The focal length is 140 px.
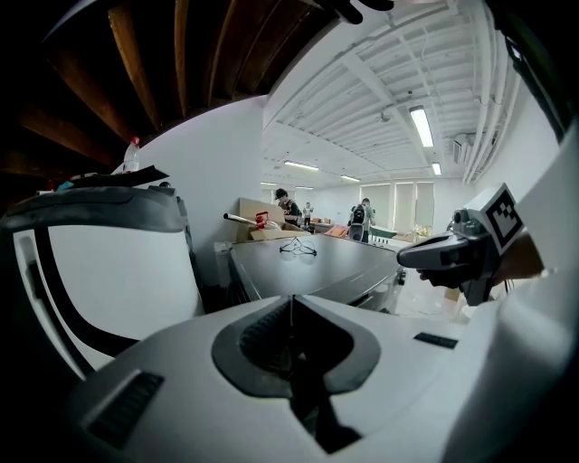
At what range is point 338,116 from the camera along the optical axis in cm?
183.6

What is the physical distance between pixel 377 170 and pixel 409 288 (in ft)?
13.939

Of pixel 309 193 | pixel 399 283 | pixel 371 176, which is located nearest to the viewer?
pixel 399 283

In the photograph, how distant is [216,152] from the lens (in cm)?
121.8

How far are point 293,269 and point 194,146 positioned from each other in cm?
153.7

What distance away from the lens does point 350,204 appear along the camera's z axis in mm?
5770

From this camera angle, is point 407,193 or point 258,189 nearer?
point 258,189

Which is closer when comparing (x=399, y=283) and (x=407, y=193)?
(x=399, y=283)

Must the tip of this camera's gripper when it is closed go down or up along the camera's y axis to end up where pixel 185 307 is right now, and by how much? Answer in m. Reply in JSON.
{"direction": "down", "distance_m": 0.129}

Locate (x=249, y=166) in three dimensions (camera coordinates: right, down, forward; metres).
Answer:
(-0.491, -0.759, 1.478)

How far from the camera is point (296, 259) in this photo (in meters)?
0.438

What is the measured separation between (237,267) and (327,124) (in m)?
2.882

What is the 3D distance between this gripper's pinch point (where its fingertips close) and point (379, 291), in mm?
264

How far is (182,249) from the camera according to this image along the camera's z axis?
0.982ft

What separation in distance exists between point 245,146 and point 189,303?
1.643m

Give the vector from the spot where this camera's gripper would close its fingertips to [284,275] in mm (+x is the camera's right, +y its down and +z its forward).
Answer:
(-24, 55, 216)

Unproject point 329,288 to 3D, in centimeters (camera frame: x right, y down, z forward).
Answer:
(8.0, 11.8, 26.6)

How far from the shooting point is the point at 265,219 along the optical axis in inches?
41.25

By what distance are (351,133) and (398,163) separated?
94.70 inches

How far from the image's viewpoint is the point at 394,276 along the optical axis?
0.317 m

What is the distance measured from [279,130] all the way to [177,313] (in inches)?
110.94

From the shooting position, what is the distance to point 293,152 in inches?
136.47

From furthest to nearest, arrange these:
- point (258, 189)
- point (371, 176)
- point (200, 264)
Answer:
point (371, 176) → point (258, 189) → point (200, 264)

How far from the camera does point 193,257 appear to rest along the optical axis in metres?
1.007

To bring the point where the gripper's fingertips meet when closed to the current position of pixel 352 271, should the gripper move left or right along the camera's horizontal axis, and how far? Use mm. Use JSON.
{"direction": "right", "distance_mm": 156}

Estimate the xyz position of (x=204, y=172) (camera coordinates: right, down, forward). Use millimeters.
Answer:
(-883, -606, 1199)
